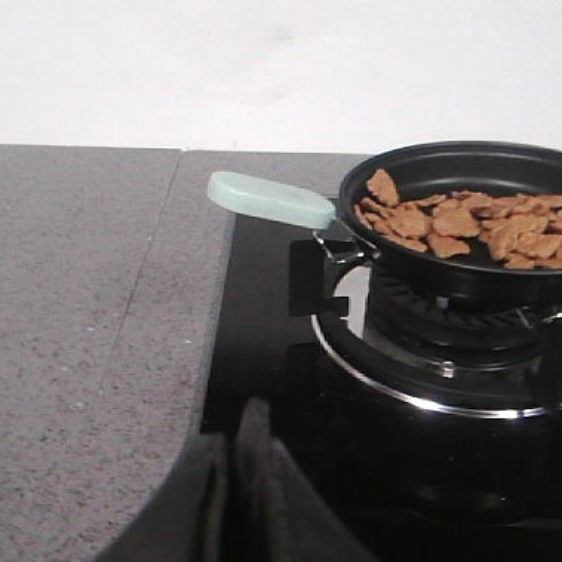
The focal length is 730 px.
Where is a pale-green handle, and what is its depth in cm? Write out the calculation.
Location: (270, 200)
Edges: (208, 186), (334, 214)
Size in pixels = sqrt((334 - 208)^2 + (214 - 186)^2) = 129 px
True size ≈ 6.3 cm
Distance = focal length * true size / size in pixels = 730 * 6.3 / 129 = 35.7 cm
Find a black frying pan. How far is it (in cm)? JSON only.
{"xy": [503, 208], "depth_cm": 40.0}
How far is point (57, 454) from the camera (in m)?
0.36
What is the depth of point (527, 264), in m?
0.37
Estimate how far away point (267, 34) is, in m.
0.62
